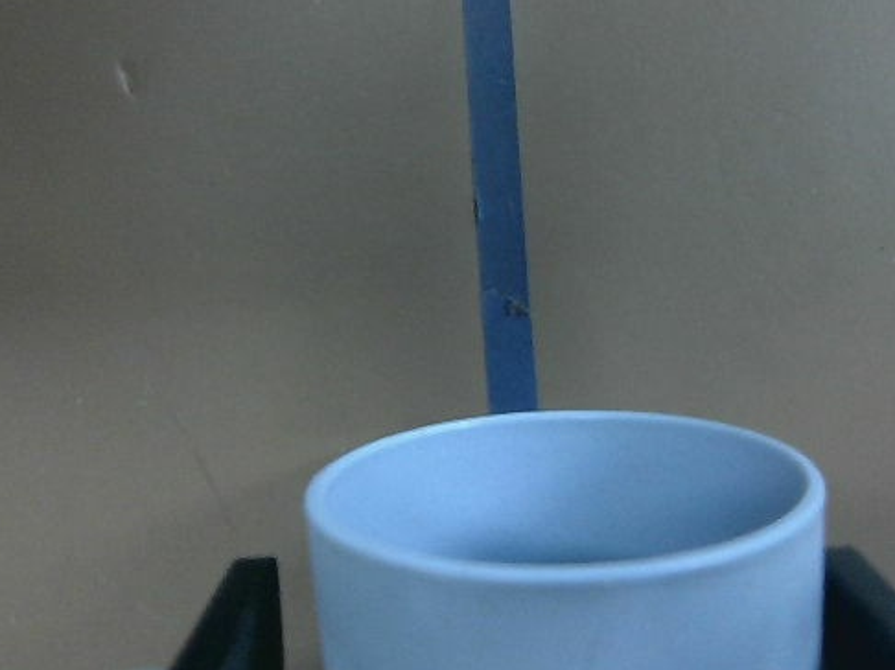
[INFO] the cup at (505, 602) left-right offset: 0.7 cm to the left
